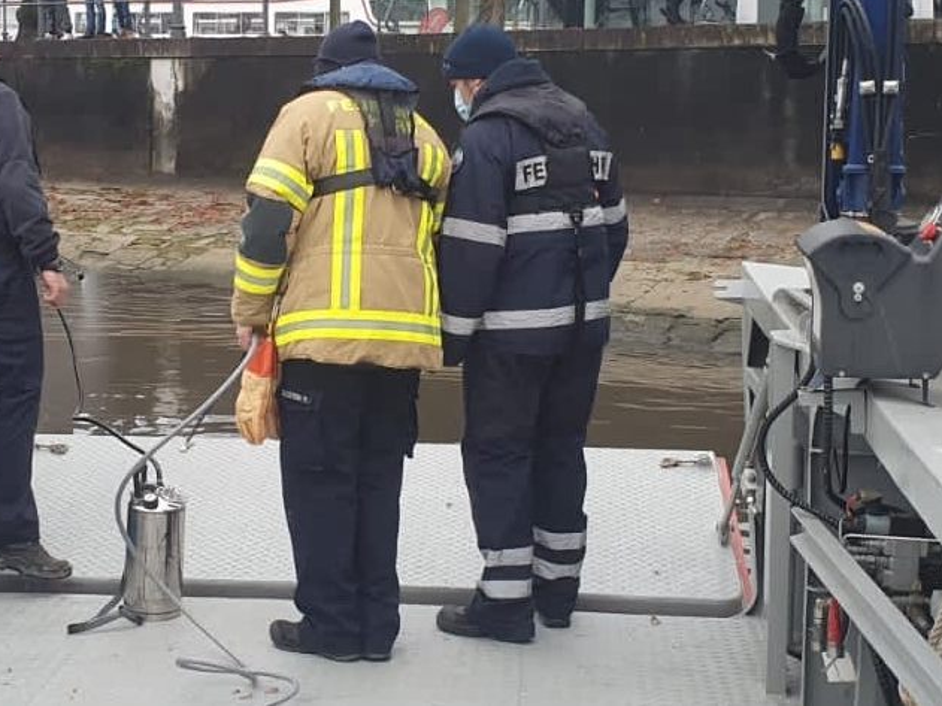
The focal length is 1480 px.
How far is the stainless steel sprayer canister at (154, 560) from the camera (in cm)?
422.7
